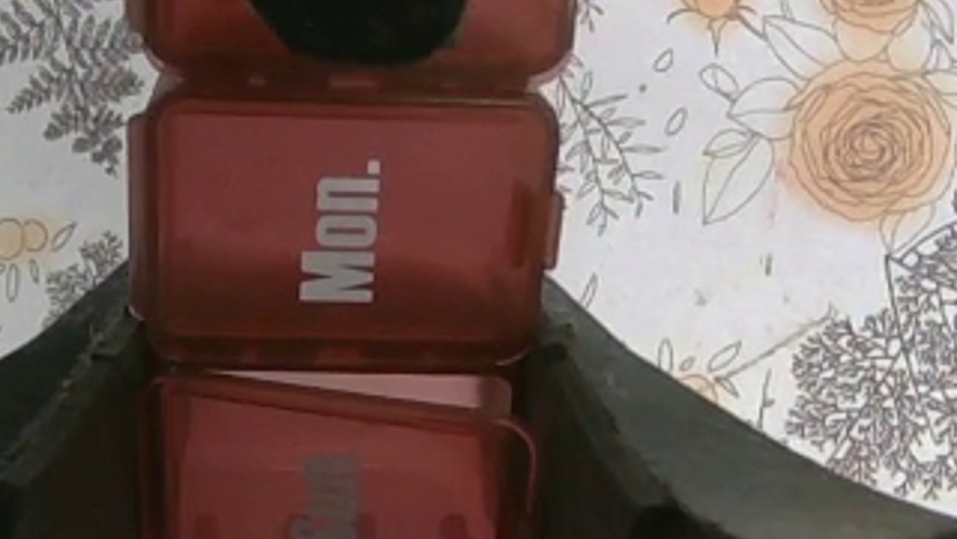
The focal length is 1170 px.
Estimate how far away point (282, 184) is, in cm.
10.6
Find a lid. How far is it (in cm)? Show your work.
Pixel: (348, 510)
Edge pixels: (148, 481), (526, 538)
Apparent size = √((526 - 148)² + (538 - 481)²) = 382 px
Actual size ≈ 3.8 cm
Depth = focal length · actual size / apparent size = 1170 · 3.8 / 382 = 11.6 cm
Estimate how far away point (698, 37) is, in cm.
29.1
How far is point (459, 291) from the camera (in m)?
0.111
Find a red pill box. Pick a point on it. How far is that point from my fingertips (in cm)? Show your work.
Where the fingertips would meet: at (333, 282), depth ≈ 14.9 cm
Red pill box: at (315, 232), depth ≈ 10.8 cm
Forward = object depth - fingertip depth = 10.8 - 14.9 = -4.1 cm
Right of the fingertips ≈ -0.1 cm
Down from the fingertips ≈ -1.0 cm
Straight-line distance = √(forward² + right² + down²) = √((-4.1)² + (-0.1)² + (-1.0)²) = 4.2 cm
